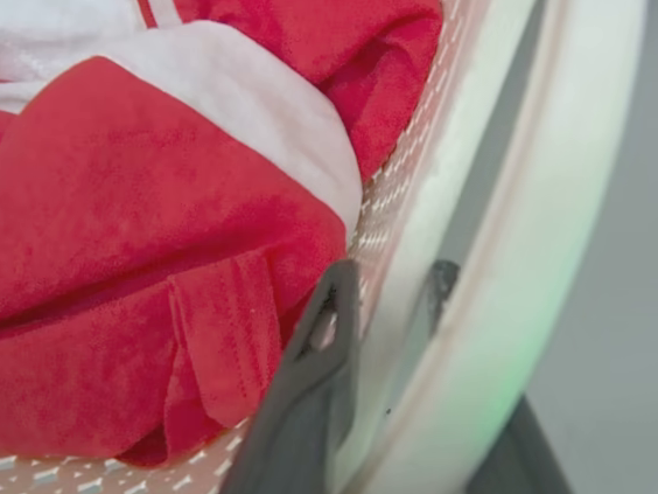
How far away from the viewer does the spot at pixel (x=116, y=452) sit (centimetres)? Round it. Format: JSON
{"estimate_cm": 17}
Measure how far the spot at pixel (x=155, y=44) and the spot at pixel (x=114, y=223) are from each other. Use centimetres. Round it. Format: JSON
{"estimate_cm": 6}
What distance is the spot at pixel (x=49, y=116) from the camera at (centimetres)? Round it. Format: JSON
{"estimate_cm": 17}
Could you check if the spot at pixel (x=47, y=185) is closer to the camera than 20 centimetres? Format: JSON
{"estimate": true}
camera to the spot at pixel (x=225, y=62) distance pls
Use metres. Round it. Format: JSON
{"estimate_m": 0.19}
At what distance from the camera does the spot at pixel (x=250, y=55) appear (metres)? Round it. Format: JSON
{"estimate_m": 0.19}
